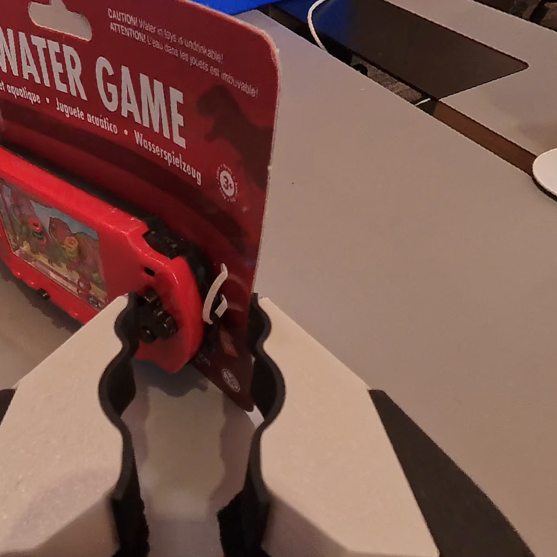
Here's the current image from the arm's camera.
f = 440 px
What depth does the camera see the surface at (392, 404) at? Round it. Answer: 0.09 m
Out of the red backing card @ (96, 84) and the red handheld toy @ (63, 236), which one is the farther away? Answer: The red handheld toy
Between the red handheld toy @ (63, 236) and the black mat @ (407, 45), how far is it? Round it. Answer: 0.40 m
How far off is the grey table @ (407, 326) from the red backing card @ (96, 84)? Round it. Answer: 0.18 m
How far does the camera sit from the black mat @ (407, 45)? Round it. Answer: 0.46 m
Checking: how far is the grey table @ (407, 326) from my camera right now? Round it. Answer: 0.23 m
